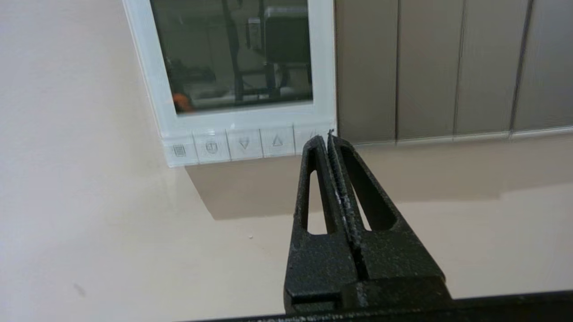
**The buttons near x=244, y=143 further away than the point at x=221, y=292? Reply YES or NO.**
NO.

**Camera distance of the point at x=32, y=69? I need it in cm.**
Approx. 13.1 cm.

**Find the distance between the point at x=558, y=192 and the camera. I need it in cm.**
Approx. 16.8 cm.

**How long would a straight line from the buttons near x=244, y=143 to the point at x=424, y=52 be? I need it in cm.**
Approx. 8.9 cm.

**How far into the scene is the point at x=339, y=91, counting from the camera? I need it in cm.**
Approx. 13.1 cm.

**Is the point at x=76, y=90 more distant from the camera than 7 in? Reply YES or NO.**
NO.

